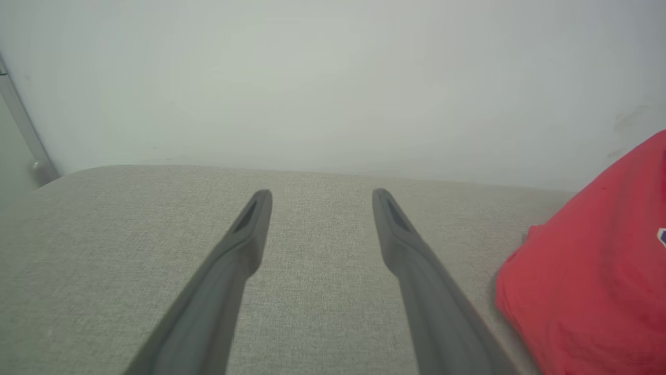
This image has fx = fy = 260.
the point at (497,244) vs the point at (50,115) closest - the point at (497,244)
the point at (252,133) z distance from camera - 56.4 centimeters
camera-to-point at (168,42) distance - 46.7 centimeters
the point at (369,132) depth estimate - 56.7 centimeters
the point at (131,103) camera range - 52.5 centimeters
the point at (65,257) camera distance - 22.1 centimeters
direct distance the point at (65,257)–the point at (50,115) - 53.8 centimeters
